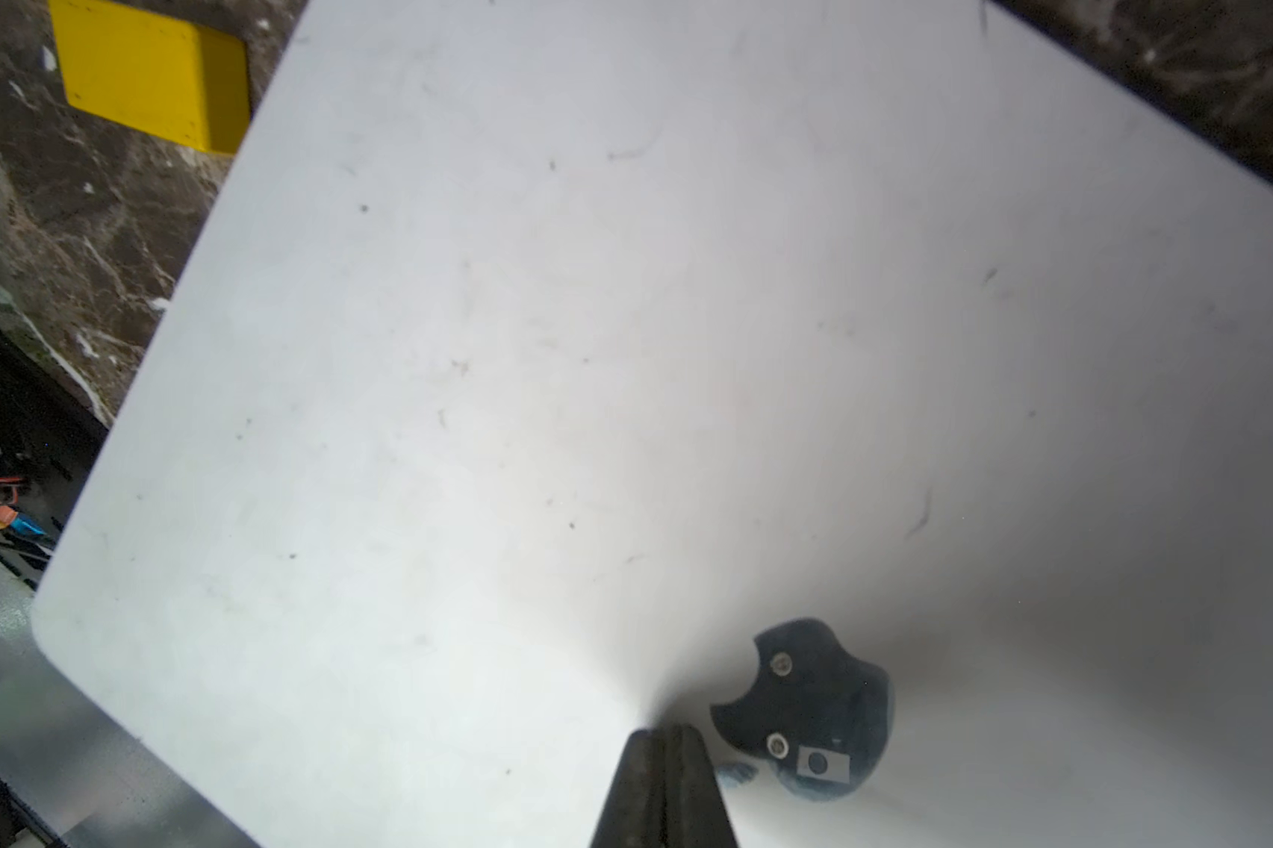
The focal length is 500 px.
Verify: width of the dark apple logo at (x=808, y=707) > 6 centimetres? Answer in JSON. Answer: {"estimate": false}
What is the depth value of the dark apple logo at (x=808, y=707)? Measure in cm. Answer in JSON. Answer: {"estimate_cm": 10.2}
